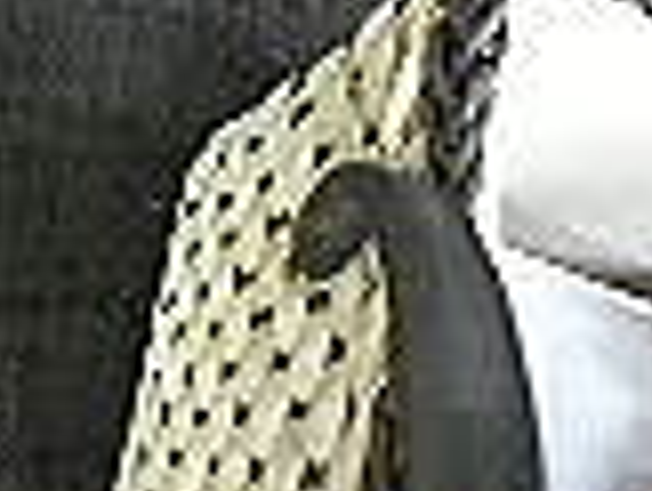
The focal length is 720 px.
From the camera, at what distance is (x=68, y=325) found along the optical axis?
0.935 feet

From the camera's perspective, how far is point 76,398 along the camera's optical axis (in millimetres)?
284

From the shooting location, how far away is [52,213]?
28.5cm

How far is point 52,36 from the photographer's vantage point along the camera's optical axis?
290 mm

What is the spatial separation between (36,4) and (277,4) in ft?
0.394

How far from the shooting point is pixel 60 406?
11.02 inches

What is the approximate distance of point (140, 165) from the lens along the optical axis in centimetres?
31.0

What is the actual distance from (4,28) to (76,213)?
0.254 ft

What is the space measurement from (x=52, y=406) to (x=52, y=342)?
1.03 inches

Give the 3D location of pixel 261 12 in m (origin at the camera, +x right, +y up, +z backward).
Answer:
(-0.032, 0.112, -0.355)

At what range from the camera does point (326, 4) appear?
14.84 inches

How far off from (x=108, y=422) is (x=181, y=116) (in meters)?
0.139

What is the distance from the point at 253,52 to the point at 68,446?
7.89 inches

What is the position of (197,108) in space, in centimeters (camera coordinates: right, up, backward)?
(-5.9, 6.2, -33.0)

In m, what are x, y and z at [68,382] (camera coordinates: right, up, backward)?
(-0.106, -0.056, -0.283)

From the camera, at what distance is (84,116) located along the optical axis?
29.6 centimetres

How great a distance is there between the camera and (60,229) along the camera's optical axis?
0.286m

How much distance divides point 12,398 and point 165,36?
0.559 ft
